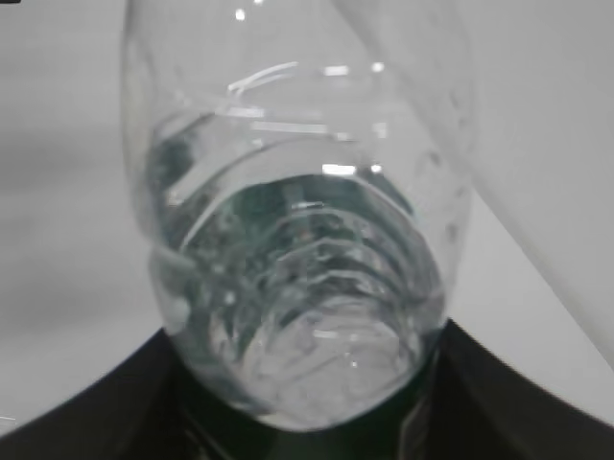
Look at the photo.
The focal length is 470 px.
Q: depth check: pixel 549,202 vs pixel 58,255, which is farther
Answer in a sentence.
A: Of the pair pixel 549,202 and pixel 58,255, the one farther out is pixel 549,202.
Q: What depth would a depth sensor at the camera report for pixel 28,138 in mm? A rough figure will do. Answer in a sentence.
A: Measured from the camera, pixel 28,138 is 322mm away.
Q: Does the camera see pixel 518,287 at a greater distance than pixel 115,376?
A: yes
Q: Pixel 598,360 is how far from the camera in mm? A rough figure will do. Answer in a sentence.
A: Measured from the camera, pixel 598,360 is 441mm away.
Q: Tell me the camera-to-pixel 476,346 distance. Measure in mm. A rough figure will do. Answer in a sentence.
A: Relative to the camera, pixel 476,346 sits at a depth of 92mm.
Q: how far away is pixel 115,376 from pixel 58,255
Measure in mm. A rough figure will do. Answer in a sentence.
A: The straight-line distance between pixel 58,255 and pixel 115,376 is 235mm.
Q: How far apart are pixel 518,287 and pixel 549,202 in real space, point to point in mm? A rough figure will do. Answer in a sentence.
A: The real-world distance between pixel 518,287 and pixel 549,202 is approximately 86mm.
